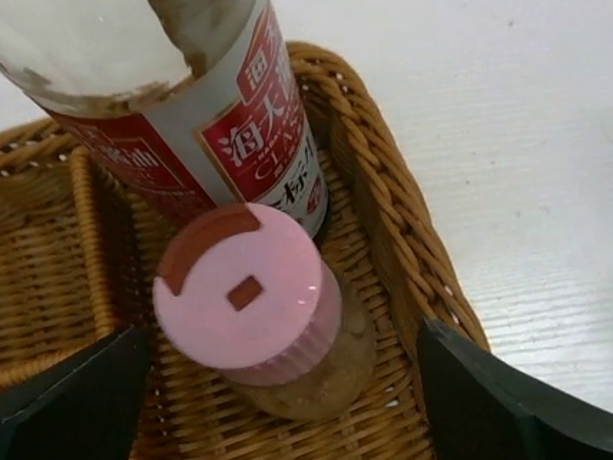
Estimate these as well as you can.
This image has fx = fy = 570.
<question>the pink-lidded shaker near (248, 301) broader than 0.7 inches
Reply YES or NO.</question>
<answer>YES.</answer>
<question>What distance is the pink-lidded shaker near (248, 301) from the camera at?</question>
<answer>About 15.0 centimetres.</answer>
